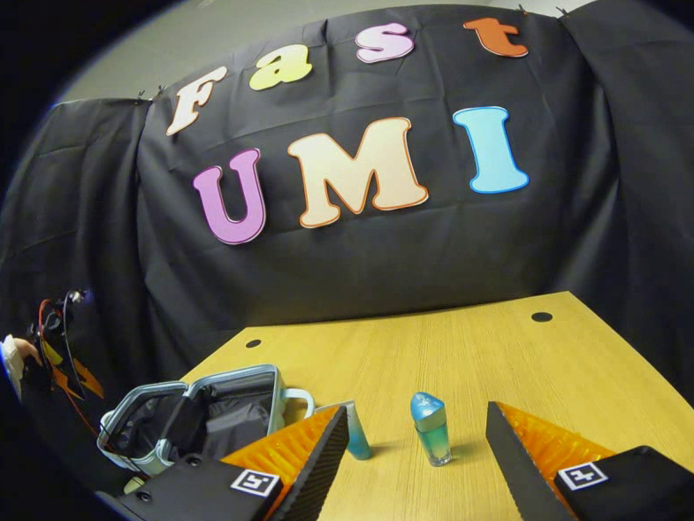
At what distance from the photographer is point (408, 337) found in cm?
68.8

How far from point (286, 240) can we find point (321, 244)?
11.9 centimetres

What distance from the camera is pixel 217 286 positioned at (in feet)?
3.413

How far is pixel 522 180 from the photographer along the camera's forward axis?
683mm

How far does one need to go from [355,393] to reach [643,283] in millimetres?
936

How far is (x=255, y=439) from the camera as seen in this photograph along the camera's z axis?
0.383 m

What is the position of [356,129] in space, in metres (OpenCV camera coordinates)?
(0.007, -0.463, 0.808)

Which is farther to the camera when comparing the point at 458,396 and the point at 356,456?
the point at 458,396

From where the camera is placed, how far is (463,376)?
18.41 inches

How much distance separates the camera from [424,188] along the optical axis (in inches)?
30.03

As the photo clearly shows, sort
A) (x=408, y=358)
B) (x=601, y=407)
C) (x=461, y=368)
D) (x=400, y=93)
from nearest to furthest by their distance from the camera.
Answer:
1. (x=601, y=407)
2. (x=461, y=368)
3. (x=408, y=358)
4. (x=400, y=93)

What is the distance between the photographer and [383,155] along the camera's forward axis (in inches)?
30.96

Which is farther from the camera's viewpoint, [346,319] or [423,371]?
[346,319]

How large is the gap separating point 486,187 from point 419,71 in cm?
53.7

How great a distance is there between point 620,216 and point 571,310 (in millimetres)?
436

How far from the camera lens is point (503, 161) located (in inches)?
27.26

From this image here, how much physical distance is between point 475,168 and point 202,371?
1.053 meters

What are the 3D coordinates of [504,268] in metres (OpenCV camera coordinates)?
(0.448, 0.020, 0.729)

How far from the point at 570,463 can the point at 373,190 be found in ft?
2.660

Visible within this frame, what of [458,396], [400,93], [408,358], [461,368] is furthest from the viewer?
[400,93]

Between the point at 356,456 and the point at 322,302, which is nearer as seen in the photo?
the point at 356,456

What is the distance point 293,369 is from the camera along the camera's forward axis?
2.172ft

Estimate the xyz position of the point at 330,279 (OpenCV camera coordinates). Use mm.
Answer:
(-53, 67, 878)
